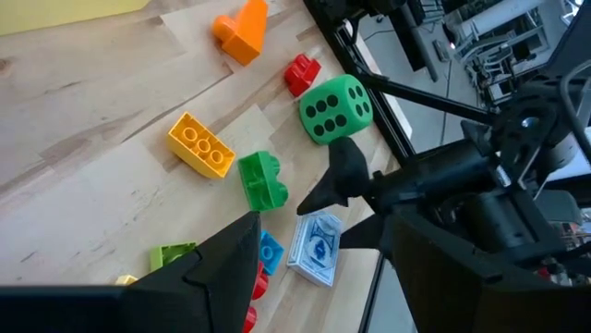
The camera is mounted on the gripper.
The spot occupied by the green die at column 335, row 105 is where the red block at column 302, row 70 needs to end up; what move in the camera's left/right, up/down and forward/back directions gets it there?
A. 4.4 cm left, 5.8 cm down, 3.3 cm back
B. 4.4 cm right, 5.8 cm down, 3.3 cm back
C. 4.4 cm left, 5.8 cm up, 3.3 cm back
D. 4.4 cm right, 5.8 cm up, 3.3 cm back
B.
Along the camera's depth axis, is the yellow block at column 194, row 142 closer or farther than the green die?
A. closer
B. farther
A.
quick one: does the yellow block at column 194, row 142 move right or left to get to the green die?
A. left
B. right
B.
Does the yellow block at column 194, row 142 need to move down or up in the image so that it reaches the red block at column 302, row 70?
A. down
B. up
B.
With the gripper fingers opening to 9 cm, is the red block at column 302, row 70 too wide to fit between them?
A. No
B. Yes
A.
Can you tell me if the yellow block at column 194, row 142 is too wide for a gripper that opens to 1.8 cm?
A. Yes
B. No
A.
